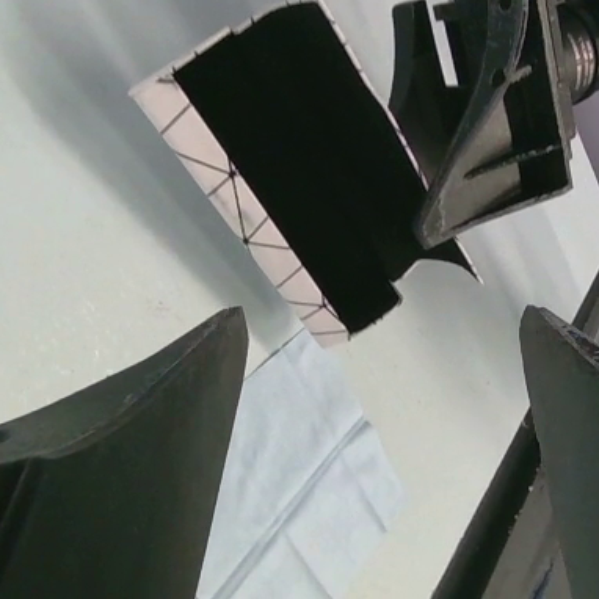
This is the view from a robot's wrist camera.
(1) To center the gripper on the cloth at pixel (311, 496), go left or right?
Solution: Pretty sure it's left.
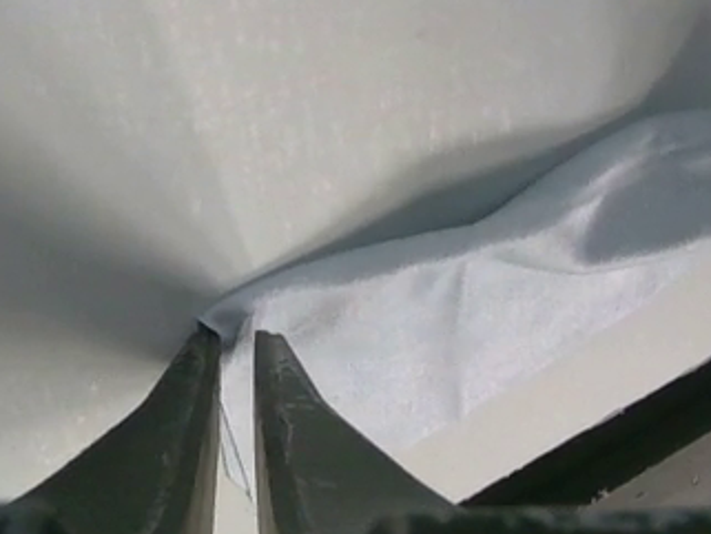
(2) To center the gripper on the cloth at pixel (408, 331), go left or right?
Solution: Pretty sure it's right.
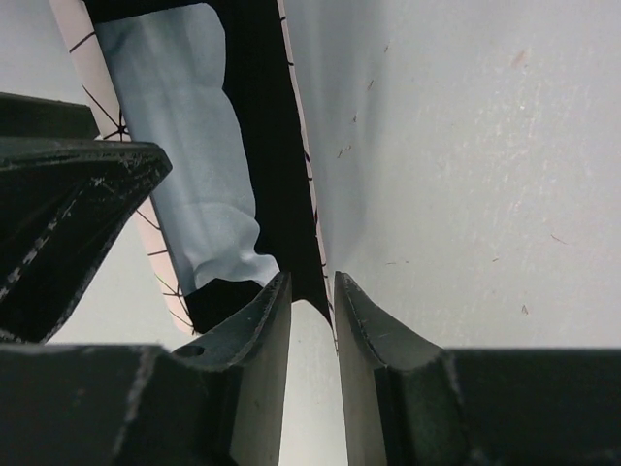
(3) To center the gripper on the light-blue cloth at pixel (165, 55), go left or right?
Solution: Pretty sure it's left.
